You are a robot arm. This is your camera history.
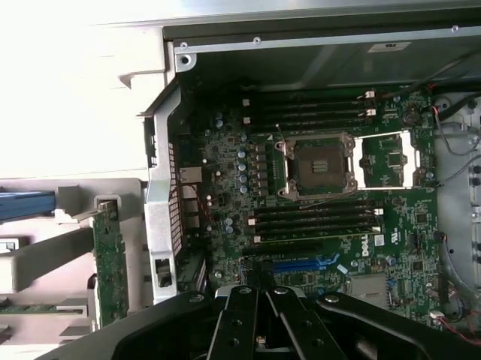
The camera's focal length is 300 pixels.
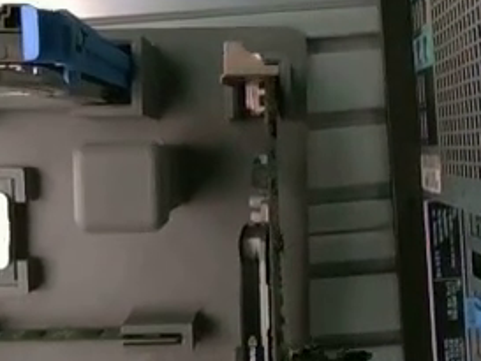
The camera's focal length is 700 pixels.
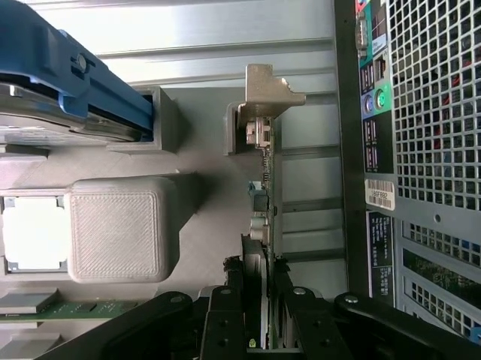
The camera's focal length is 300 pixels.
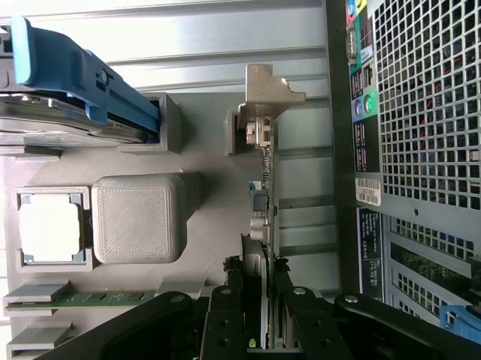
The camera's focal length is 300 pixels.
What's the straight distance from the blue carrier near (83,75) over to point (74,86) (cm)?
0.6
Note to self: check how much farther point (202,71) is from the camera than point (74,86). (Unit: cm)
14.8
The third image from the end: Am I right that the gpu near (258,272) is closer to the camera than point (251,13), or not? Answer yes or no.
Yes
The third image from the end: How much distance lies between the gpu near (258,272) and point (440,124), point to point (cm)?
10.5
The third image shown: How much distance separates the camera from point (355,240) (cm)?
21.1
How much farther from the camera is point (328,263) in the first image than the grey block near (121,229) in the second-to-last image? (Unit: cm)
26.6
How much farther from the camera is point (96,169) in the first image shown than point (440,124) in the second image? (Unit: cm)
6.3
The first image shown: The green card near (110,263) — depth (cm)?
31.4
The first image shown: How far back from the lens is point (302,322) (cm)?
8.7
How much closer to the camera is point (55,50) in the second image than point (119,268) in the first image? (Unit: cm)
11.9
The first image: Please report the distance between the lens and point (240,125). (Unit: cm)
34.7
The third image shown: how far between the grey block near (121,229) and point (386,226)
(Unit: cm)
19.1
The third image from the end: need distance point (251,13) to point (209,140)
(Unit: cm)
7.0
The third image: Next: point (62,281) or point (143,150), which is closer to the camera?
point (143,150)
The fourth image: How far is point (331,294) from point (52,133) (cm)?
22.8
